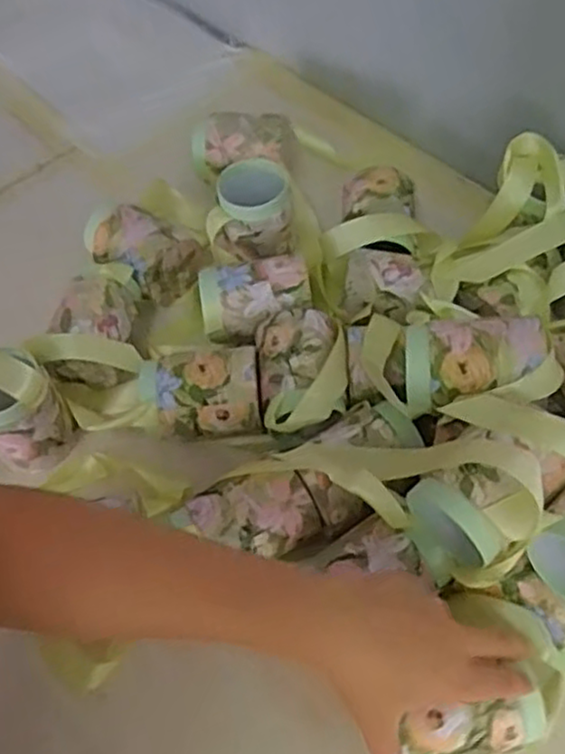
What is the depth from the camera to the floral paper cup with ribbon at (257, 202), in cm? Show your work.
Opposite edges: (254, 157), (254, 258)
Physical size across the line of sight ≈ 9.8 cm
Apparent size = 258 − 157 = 101 px
Focal length ≈ 710 px
Distance = focal length × physical size / apparent size = 710 × 9.8 / 101 = 68.9 cm
